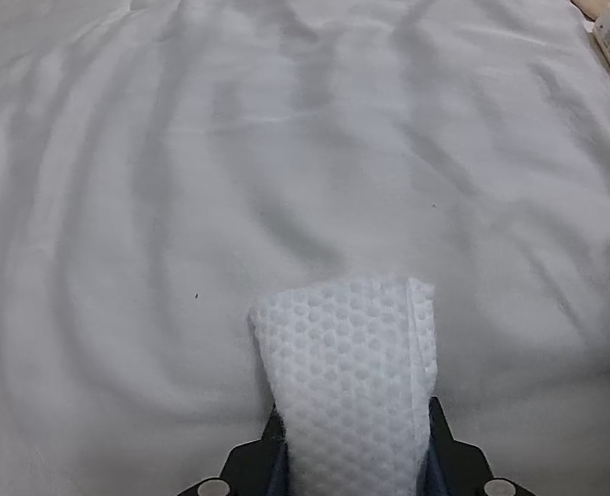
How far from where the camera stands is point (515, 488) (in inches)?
2.55

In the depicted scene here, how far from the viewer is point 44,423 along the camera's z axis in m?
0.108

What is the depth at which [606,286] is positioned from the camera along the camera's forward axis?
103 millimetres

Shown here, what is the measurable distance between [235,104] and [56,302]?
92 millimetres

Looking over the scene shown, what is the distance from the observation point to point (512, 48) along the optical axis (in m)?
0.144

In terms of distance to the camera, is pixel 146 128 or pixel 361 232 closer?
pixel 361 232

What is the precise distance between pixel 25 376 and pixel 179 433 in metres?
0.065

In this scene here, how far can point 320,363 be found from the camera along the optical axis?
0.322 ft

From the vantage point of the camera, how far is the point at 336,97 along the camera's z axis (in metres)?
0.141

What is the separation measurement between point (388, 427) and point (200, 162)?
99mm

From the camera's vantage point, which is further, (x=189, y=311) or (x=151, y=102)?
(x=151, y=102)

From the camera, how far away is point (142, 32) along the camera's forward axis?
17.5cm

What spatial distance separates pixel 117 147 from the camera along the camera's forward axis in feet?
0.473

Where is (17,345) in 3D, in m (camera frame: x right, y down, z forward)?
(-0.104, 0.030, 0.121)

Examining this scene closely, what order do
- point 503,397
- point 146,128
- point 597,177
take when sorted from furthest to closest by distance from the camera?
point 146,128, point 597,177, point 503,397

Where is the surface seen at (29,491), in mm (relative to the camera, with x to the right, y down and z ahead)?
(-99, 77, 102)

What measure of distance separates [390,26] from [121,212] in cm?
12.7

